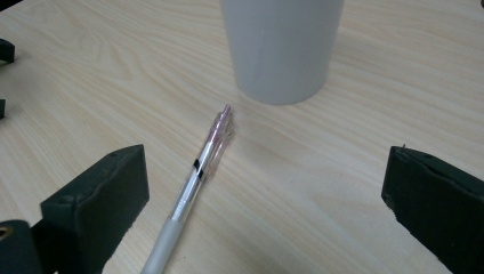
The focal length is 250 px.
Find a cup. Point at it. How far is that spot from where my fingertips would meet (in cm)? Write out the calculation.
Where the fingertips would meet: at (261, 151), depth ≈ 11.2 cm
Cup: at (282, 46), depth ≈ 15.6 cm
Ahead = object depth - fingertip depth = 15.6 - 11.2 = 4.4 cm
Right of the fingertips ≈ 1.7 cm
Down from the fingertips ≈ -6.4 cm
Straight-line distance = sqrt(ahead^2 + right^2 + down^2) = sqrt(4.4^2 + 1.7^2 + (-6.4)^2) = 8.0 cm
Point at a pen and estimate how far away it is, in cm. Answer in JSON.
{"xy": [196, 176], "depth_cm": 17.0}
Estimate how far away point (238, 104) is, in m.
0.209
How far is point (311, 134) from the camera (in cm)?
18.4
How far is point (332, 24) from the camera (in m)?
0.159
